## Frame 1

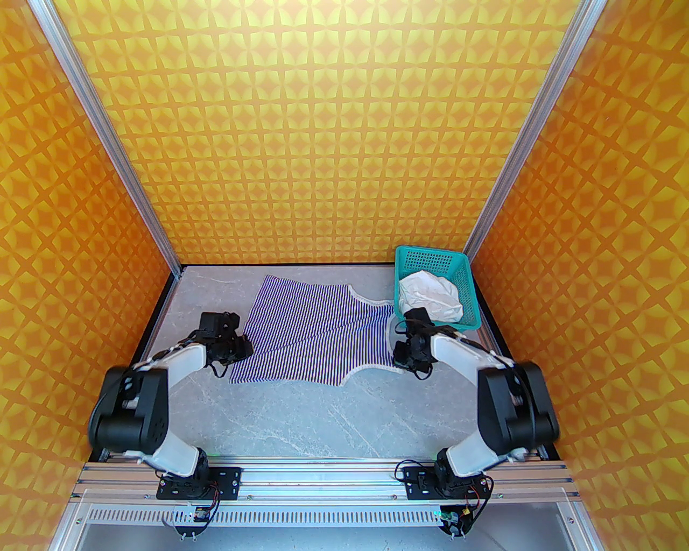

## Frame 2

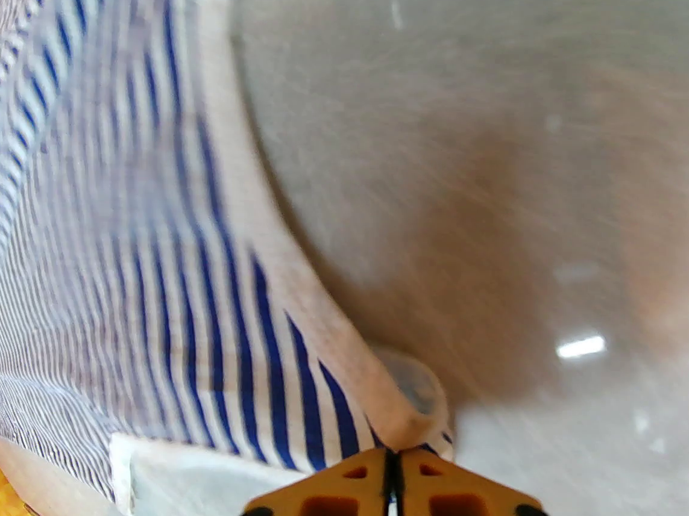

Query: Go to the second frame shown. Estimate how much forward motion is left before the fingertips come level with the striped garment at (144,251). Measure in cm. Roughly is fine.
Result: 4 cm
